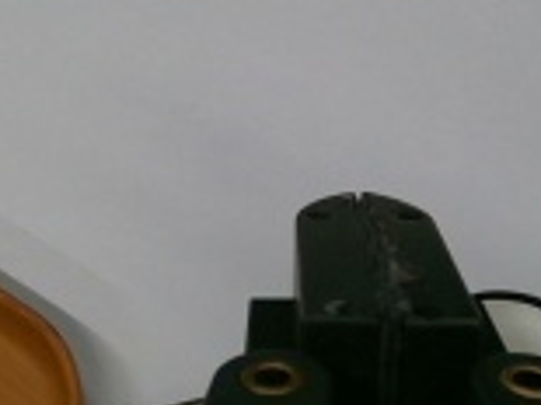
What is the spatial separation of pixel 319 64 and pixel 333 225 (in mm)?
138

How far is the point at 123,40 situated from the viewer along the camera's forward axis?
0.836ft

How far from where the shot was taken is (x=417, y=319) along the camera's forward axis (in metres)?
0.082

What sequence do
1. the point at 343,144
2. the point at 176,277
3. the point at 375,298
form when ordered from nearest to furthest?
the point at 375,298
the point at 176,277
the point at 343,144

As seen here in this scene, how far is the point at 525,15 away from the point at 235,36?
9.7 centimetres

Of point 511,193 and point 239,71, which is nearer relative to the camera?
point 511,193

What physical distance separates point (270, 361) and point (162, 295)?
0.416 feet

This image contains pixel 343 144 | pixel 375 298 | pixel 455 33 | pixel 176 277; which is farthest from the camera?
pixel 455 33

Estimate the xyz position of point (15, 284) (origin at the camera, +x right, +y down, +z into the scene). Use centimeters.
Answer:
(-6.9, 2.2, 20.6)

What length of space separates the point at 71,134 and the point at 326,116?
7.8 centimetres

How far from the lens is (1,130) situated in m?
0.236

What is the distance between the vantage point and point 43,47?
0.255 metres

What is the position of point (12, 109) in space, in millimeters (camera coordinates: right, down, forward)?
(-81, -29, 240)

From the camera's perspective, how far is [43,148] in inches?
9.07

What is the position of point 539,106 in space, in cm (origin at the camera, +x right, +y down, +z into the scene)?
(8.2, -2.9, 22.9)

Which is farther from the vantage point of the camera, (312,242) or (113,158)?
(113,158)

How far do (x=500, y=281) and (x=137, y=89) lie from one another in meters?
0.125

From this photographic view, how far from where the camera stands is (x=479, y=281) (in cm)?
19.7

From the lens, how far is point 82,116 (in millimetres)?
237

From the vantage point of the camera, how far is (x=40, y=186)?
8.77 inches

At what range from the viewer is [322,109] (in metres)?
0.233

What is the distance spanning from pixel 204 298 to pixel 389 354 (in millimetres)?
121

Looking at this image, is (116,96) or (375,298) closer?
(375,298)
